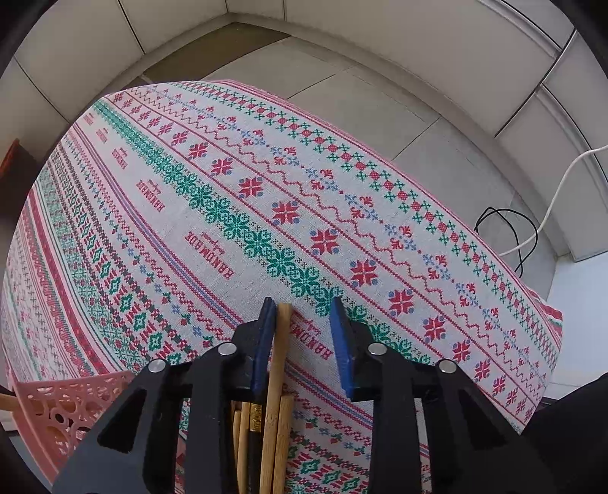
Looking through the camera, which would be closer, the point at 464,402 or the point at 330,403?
the point at 464,402

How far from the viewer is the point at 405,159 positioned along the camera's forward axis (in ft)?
1.488

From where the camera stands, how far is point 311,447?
0.341ft

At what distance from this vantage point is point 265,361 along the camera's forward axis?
80 mm

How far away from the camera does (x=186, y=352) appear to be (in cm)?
11.9

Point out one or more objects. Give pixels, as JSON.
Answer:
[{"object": "pink perforated basket", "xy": [64, 410]}]

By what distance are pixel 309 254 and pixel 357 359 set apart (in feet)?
0.228

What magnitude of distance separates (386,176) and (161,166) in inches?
6.61

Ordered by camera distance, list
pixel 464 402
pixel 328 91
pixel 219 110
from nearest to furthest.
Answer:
pixel 464 402, pixel 219 110, pixel 328 91

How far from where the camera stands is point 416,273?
129 millimetres

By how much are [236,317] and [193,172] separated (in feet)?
0.343

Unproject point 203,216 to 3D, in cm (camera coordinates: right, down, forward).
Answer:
(-6.5, -2.1, 14.0)

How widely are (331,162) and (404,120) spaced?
0.486 metres

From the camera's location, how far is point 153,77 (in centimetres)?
57.6

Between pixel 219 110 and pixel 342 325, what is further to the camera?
pixel 219 110

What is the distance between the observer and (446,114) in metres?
0.463

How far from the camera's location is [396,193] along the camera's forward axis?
0.142 m

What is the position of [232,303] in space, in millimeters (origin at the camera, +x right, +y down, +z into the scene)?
(-41, 31, 127)
